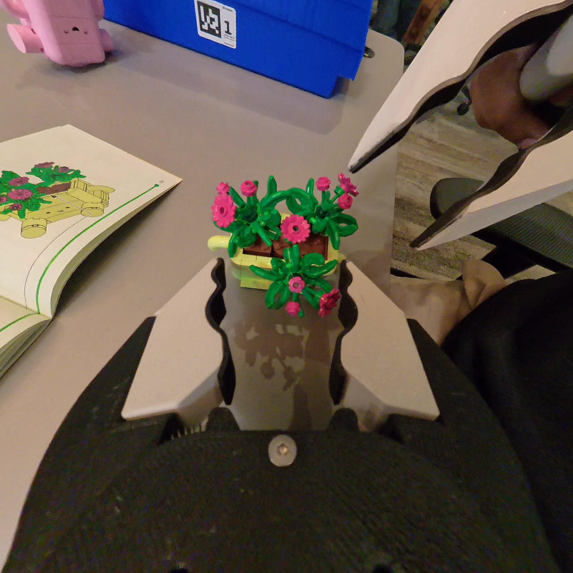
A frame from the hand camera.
Q: Give me the range from the camera to the spot at x=457, y=260.
[A] 114.4 centimetres
[B] 54.2 centimetres
A: A
Q: distance from camera to the spot at x=314, y=257?
[A] 95.3 centimetres
[B] 24.1 centimetres
[C] 47.9 centimetres
[D] 12.1 centimetres
A: D
Q: How far into the scene is the spot at x=163, y=57, counting from the camera?
[A] 40.7 centimetres
[B] 25.3 centimetres
A: B
Q: Tell me how far into the scene the spot at x=537, y=113 sits, measured from the camera.
[A] 25.7 centimetres
[B] 6.9 centimetres
[C] 49.7 centimetres
[D] 13.3 centimetres
A: D
Q: Work out how far the spot at x=529, y=465 is from the camera's viewpoint.
[A] 21.0 centimetres
[B] 9.1 centimetres
[C] 6.0 centimetres
[D] 13.8 centimetres
A: D
